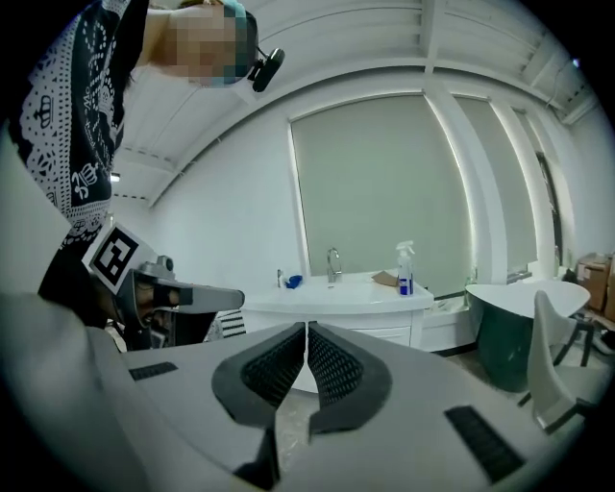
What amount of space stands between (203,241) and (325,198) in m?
1.590

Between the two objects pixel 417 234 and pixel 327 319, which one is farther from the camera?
pixel 417 234

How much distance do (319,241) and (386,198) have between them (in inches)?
27.84

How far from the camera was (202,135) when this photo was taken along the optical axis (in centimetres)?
141.5

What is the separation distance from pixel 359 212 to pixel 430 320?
1.043 metres

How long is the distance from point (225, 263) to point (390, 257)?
166.3 cm

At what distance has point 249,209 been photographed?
4.403 feet

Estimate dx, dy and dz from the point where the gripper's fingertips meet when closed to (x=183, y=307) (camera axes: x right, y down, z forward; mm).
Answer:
(-126, 7, 12)

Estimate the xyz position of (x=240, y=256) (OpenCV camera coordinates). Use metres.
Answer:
(-0.689, 0.056, 1.389)

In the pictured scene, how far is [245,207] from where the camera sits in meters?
1.358

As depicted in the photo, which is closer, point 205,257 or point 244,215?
point 244,215

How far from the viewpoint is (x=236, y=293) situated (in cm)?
16.7

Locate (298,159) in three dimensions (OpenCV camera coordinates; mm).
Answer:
(-100, -942, 1344)

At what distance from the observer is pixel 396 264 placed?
1099 mm

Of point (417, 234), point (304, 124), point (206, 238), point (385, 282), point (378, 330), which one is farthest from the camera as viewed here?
point (206, 238)

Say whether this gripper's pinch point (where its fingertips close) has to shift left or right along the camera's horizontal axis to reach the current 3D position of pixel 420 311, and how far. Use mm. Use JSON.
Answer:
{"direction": "right", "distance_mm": 483}

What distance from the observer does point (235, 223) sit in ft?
4.604

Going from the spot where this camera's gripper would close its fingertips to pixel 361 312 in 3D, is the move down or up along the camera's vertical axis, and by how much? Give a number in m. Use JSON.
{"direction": "down", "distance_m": 0.205}

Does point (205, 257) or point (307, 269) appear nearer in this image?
point (307, 269)

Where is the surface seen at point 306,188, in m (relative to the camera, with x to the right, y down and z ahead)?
(-0.019, -0.601, 1.329)

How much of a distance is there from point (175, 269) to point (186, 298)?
2820mm

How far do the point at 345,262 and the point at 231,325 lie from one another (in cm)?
108.8

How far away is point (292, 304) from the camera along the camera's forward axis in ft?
2.146

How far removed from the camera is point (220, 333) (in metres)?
0.931

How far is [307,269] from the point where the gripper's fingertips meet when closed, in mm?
1210

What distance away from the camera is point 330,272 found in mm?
1026

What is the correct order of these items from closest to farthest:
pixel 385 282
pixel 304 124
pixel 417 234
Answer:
1. pixel 385 282
2. pixel 417 234
3. pixel 304 124
